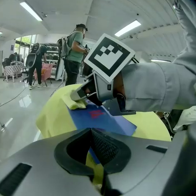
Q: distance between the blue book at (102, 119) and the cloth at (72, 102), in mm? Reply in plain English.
As the crow flies, the blue book at (102, 119) to the cloth at (72, 102) is 100mm.
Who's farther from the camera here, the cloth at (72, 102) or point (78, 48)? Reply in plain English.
Given the cloth at (72, 102) and point (78, 48), the farther one from the lens is point (78, 48).
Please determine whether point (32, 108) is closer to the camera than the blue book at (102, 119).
No
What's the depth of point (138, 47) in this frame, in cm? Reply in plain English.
Point (138, 47) sits 281.5cm from the camera.
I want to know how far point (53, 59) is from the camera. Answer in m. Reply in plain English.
The depth of point (53, 59) is 2.389m.
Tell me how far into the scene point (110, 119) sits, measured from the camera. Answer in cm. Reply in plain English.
Relative to the camera, point (110, 119) sits at a depth of 18.2cm.
